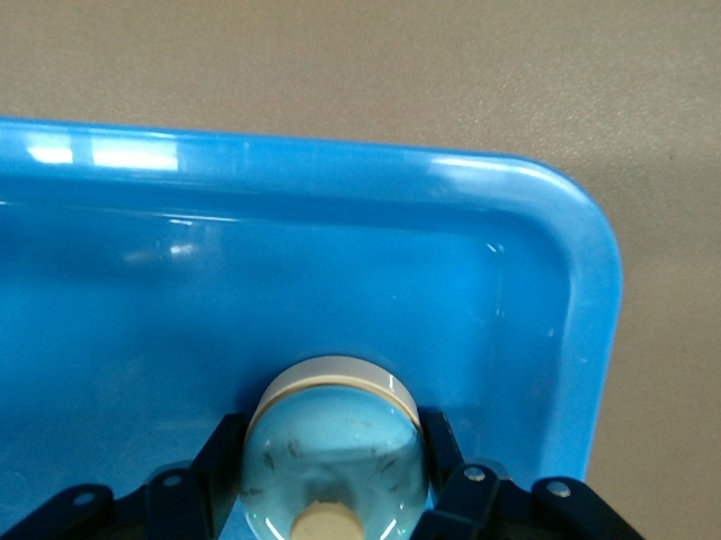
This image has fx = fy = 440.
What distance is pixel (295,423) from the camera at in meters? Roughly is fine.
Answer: Pixel (295,423) lies at roughly 0.12m from the camera.
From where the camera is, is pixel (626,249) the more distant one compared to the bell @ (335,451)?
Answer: yes
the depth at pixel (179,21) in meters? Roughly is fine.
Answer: The depth of pixel (179,21) is 0.13m.
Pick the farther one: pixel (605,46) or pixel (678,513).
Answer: In terms of distance to the camera, between pixel (605,46) and pixel (678,513) the larger belongs to pixel (678,513).
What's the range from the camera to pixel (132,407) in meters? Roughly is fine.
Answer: From the viewpoint of this photo, pixel (132,407) is 0.15m away.
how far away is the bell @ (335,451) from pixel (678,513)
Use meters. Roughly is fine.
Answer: The distance of pixel (678,513) from the bell @ (335,451) is about 0.14m.
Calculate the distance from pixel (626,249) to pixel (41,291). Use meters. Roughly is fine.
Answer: The actual distance between pixel (626,249) and pixel (41,291) is close to 0.20m.
